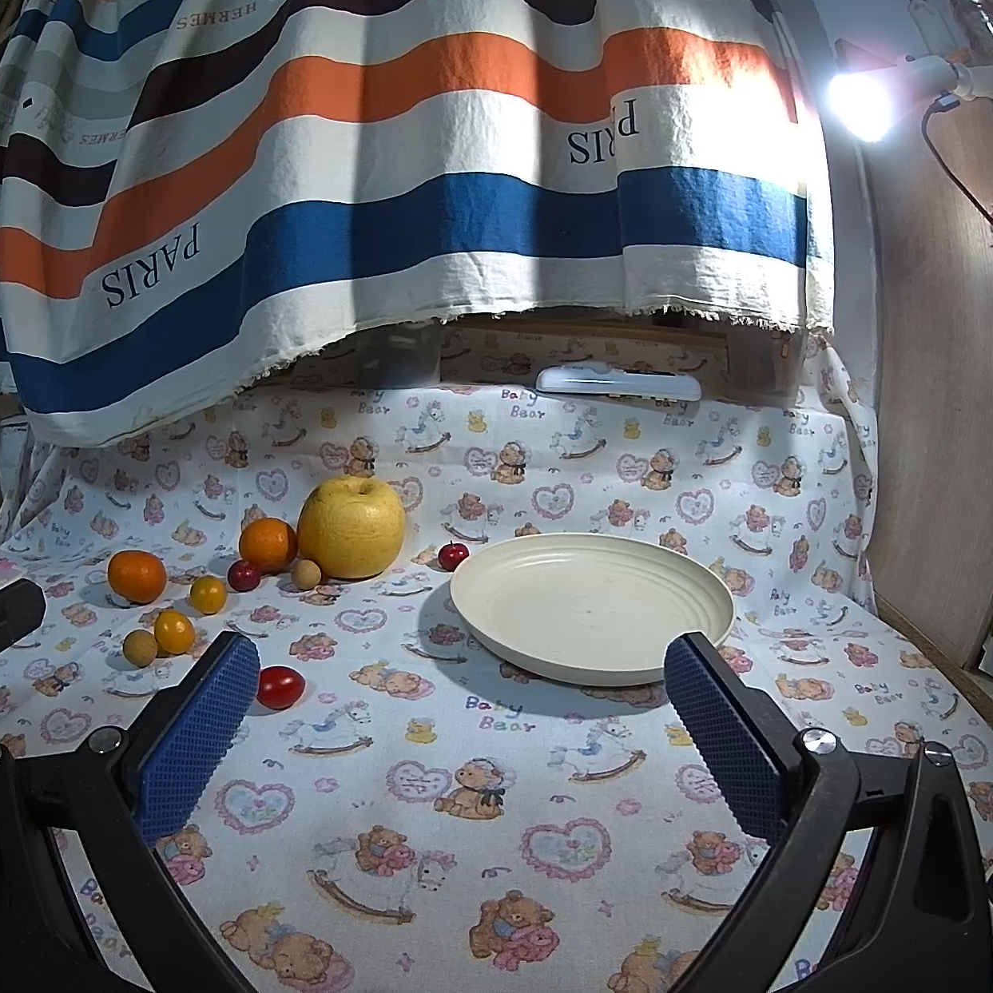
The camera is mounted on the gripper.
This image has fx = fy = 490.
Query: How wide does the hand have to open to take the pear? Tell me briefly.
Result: Roughly 8.5 cm.
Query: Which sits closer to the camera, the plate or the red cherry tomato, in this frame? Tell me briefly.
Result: That would be the red cherry tomato.
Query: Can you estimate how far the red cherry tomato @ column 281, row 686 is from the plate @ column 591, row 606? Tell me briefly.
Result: Estimated: 21.4 cm.
